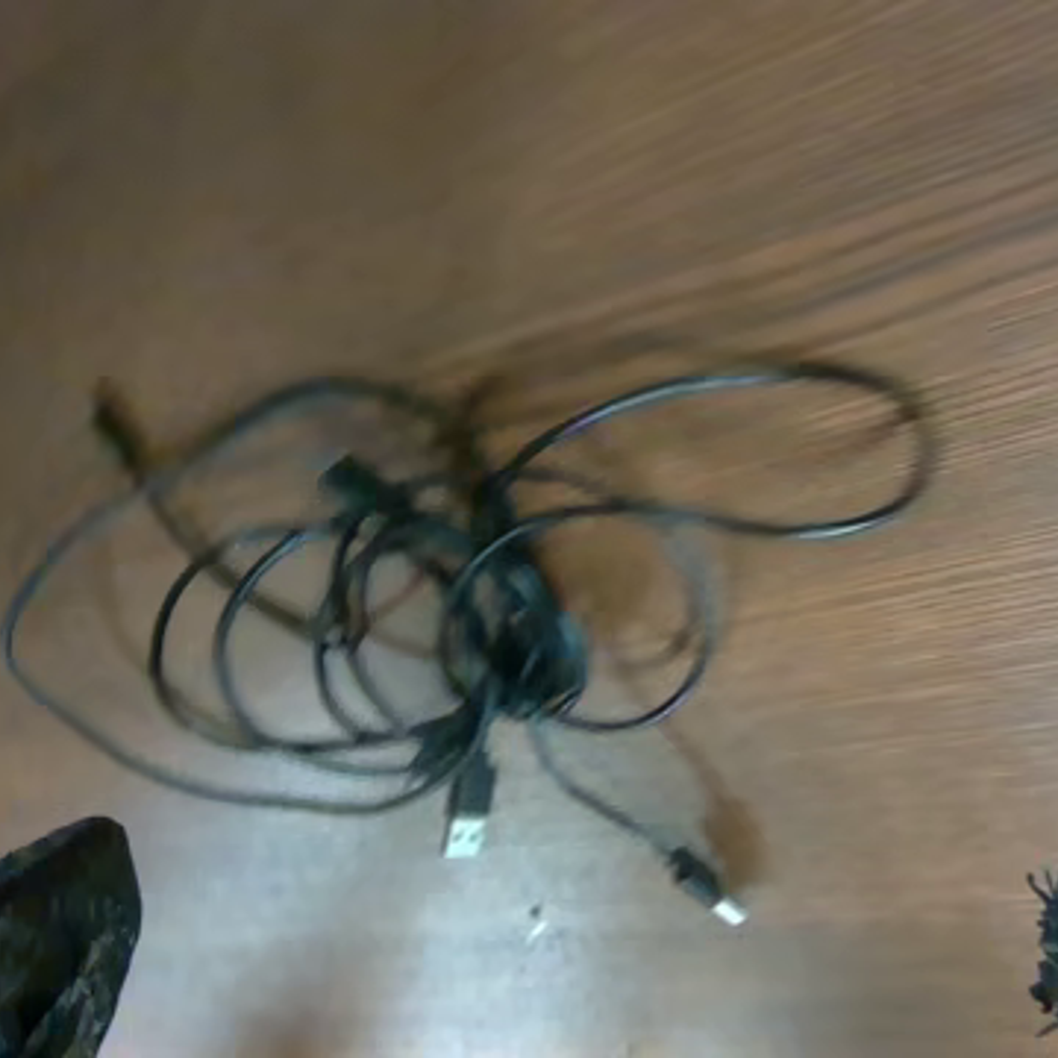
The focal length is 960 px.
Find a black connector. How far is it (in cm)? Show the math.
Position in the image: (692, 877)
Endpoints: (672, 853), (740, 921)
Span in the image = √((740 − 672)² + (921 − 853)²) = 96 px
Physical span ≈ 3.3 cm
Distance = focal length × physical span / span in the image = 960 × 3.3 / 96 = 33.0 cm
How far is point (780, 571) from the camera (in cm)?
27.5
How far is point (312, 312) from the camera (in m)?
0.300
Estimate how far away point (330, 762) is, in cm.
36.5
